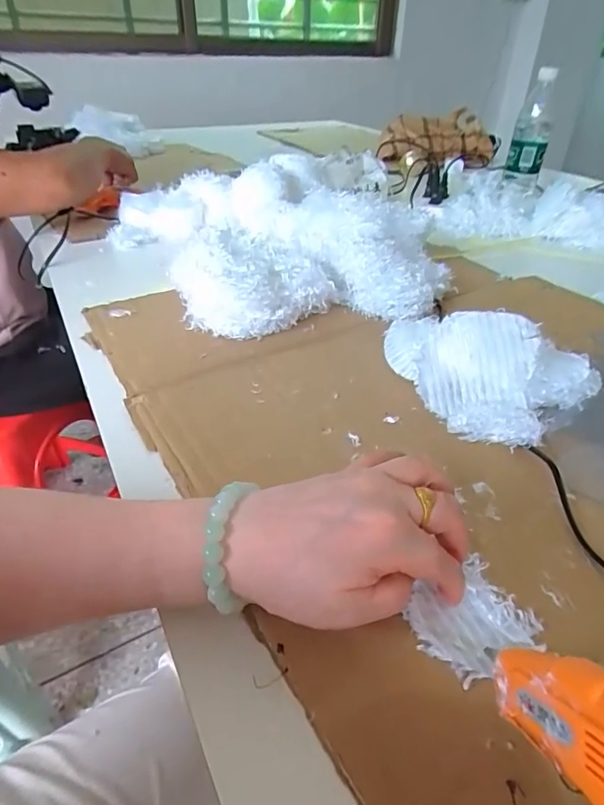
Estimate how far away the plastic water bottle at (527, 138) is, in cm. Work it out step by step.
Opposite edges: (550, 66), (523, 193)
True span ≈ 23.9 cm
Span in pixels = √((550 - 523)² + (193 - 66)²) = 130 px
Focal length ≈ 480 px
Depth = focal length · true span / span in pixels = 480 · 23.9 / 130 = 88.2 cm
